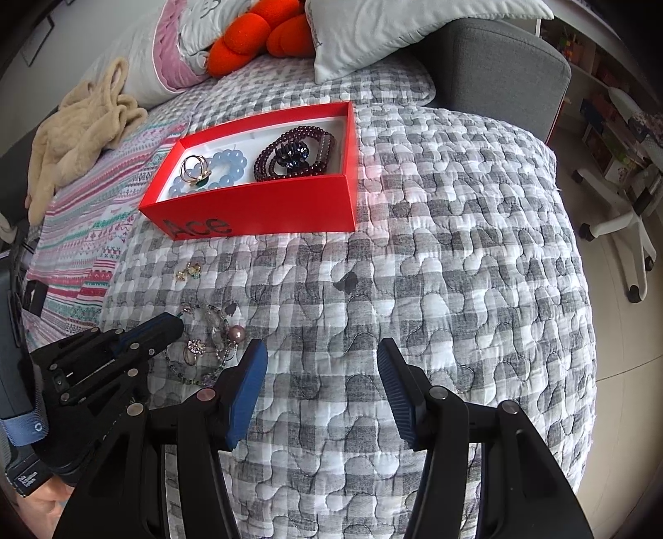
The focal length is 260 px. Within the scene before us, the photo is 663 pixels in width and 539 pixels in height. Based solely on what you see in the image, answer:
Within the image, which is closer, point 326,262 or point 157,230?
point 326,262

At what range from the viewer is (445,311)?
0.147 metres

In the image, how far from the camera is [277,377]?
15.0cm

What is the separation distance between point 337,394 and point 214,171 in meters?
0.205

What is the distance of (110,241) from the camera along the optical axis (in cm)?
30.0

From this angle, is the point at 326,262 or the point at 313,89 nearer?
the point at 326,262

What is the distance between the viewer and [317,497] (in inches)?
4.38

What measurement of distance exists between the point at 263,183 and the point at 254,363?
104mm

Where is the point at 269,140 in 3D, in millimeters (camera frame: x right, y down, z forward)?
(-47, -120, 193)

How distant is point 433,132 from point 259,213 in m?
0.197

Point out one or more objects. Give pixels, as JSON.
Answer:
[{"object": "striped blanket", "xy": [95, 216]}, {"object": "white pillow", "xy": [394, 29]}, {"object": "orange plush", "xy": [257, 37]}, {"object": "beige garment", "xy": [78, 120]}]

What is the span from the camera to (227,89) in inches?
16.24

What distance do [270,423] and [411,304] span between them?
11.6 centimetres

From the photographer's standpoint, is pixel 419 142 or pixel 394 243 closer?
pixel 394 243

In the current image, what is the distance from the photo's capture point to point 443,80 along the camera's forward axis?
254mm

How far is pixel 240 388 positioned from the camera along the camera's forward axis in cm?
7.7

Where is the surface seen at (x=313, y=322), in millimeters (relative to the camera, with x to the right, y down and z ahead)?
(-7, 27, 162)

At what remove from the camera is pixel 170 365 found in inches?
6.49
